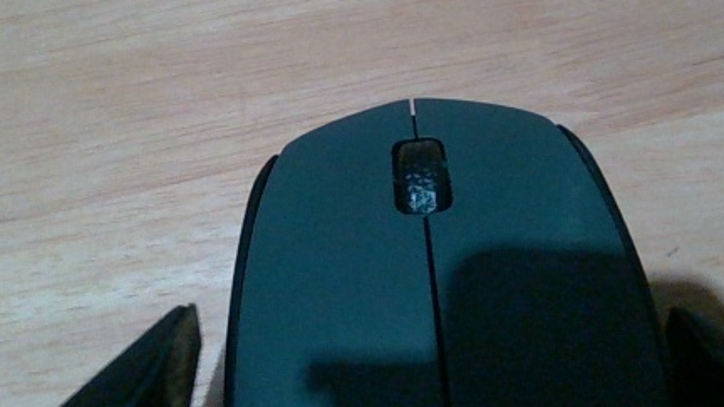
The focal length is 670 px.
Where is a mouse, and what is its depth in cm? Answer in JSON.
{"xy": [448, 389], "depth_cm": 7.9}
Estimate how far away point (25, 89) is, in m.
0.150
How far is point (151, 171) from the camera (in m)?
0.136
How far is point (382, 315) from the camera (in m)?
0.085
